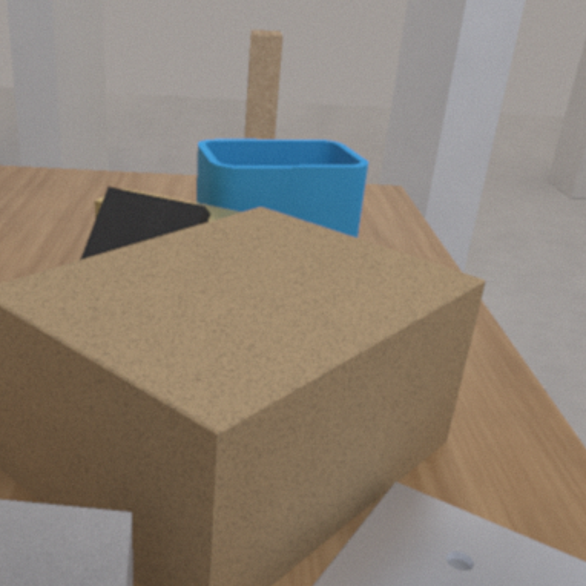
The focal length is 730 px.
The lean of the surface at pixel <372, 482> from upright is 0°.
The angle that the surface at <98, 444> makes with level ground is 90°.
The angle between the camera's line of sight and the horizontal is 24°.
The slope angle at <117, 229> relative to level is 50°.
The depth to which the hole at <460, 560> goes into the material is 4 millimeters.
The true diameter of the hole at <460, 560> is 10 millimeters.
